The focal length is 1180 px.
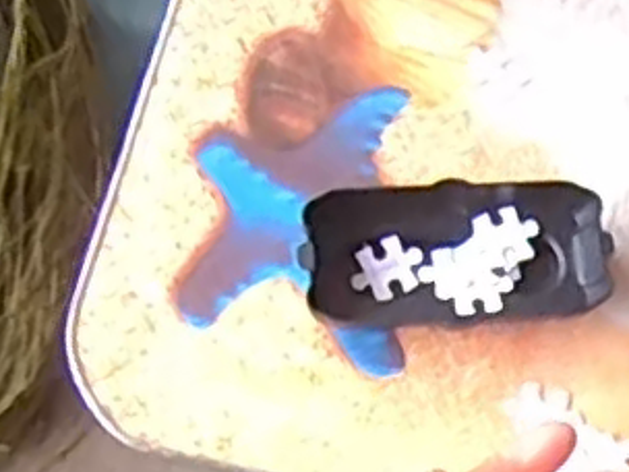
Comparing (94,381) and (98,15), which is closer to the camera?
(94,381)

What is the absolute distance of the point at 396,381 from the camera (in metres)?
0.430

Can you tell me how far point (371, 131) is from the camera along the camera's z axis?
463 mm

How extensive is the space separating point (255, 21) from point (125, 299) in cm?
12.5

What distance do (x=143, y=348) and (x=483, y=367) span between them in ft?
0.409

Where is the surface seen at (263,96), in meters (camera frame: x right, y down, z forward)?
(-0.020, -0.055, 0.465)

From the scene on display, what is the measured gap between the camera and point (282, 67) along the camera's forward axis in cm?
47.1

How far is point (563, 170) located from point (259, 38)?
13.2 centimetres

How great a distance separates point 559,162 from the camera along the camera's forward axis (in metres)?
0.463

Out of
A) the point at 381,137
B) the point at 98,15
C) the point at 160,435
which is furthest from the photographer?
the point at 98,15

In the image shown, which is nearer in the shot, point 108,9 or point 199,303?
point 199,303

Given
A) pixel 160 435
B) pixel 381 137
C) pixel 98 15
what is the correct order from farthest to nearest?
pixel 98 15, pixel 381 137, pixel 160 435

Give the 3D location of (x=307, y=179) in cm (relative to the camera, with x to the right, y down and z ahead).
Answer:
(-0.3, -2.2, 45.6)

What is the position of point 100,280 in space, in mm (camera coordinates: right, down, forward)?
(-78, 16, 437)

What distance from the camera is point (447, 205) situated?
0.442 meters

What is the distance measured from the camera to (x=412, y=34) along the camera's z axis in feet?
1.558

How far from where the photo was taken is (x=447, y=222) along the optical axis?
1.449 feet

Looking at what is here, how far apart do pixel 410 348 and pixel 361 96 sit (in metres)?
0.104

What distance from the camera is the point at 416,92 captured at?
1.537 ft

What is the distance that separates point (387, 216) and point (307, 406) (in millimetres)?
77

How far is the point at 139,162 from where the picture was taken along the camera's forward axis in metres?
0.454

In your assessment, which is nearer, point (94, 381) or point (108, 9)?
point (94, 381)

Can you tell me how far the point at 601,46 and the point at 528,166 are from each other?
0.064 meters
